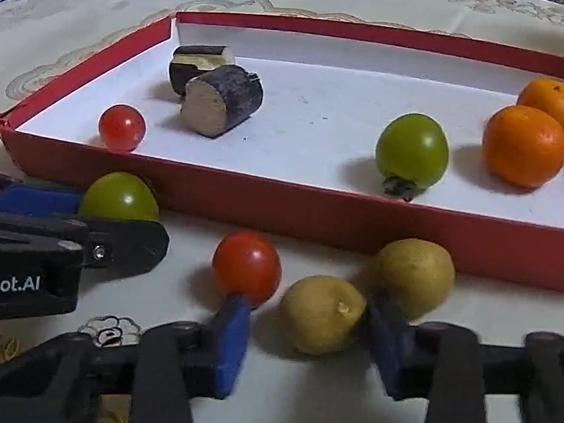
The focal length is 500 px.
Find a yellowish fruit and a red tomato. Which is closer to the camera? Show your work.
Yellowish fruit: pixel (323, 309), depth ≈ 14.2 cm
Red tomato: pixel (246, 264), depth ≈ 16.6 cm
Compare the depths: 14.2 < 16.6
Closer: yellowish fruit
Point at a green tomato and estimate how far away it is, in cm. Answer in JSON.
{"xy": [119, 194], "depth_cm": 18.7}
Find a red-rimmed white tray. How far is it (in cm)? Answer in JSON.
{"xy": [301, 61], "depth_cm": 35.7}
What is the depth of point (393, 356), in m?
0.101
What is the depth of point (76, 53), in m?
0.407
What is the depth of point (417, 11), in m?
0.490
